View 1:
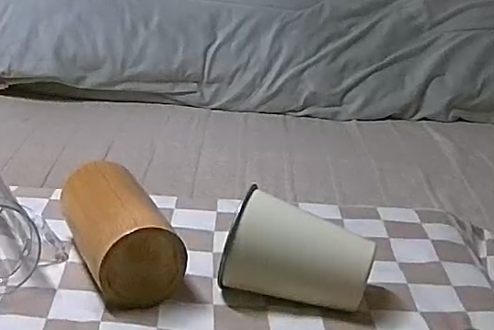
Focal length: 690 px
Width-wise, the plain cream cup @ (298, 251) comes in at 7 cm.
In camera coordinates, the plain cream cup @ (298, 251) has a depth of 49 cm.
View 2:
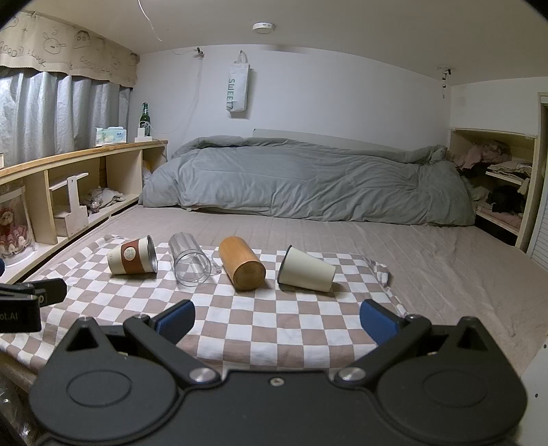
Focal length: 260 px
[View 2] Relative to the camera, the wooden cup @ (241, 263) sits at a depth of 47 cm.
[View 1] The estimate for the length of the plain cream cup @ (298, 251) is 11 cm.
